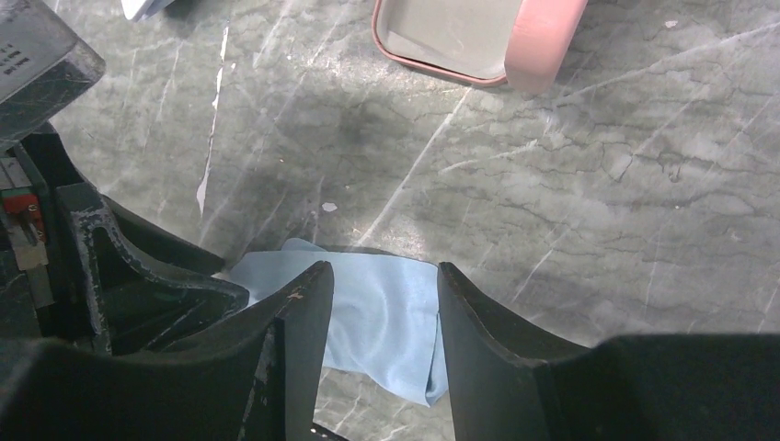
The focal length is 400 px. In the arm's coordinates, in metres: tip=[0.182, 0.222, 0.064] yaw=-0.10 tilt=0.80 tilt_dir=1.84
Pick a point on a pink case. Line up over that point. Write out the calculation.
Pink case: at (543, 29)
Spot straight below the gripper: (425, 240)
Gap right in the image: about 0.053 m
Gap up in the image: about 0.073 m
Image right, in the arm's axes = (cos(yaw), sin(yaw)) = (cos(-0.10), sin(-0.10)) = (0.995, -0.100)
Image up, in the arm's axes = (-sin(yaw), cos(yaw)) = (0.100, 0.995)
Move = gap right * image right + gap up * image up = 0.053 * (0.995, -0.100) + 0.073 * (0.100, 0.995) = (0.060, 0.067) m
Target = tip + move = (0.182, 0.222) + (0.060, 0.067) = (0.242, 0.289) m
Length of the move = sqrt(0.060^2 + 0.067^2) = 0.090 m
Lined up already (within 0.02 m)? 0.090 >= 0.02, so no
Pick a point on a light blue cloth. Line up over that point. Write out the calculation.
Light blue cloth: at (383, 344)
Spot straight below the gripper: (425, 240)
Gap right in the image: about -0.022 m
Gap up in the image: about -0.058 m
Image right, in the arm's axes = (cos(yaw), sin(yaw)) = (cos(-0.10), sin(-0.10)) = (0.995, -0.100)
Image up, in the arm's axes = (-sin(yaw), cos(yaw)) = (0.100, 0.995)
Move = gap right * image right + gap up * image up = -0.022 * (0.995, -0.100) + (-0.058) * (0.100, 0.995) = (-0.028, -0.056) m
Target = tip + move = (0.182, 0.222) + (-0.028, -0.056) = (0.154, 0.166) m
Length of the move = sqrt((-0.028)^2 + (-0.056)^2) = 0.063 m
Lined up already (within 0.02 m)? 0.063 >= 0.02, so no
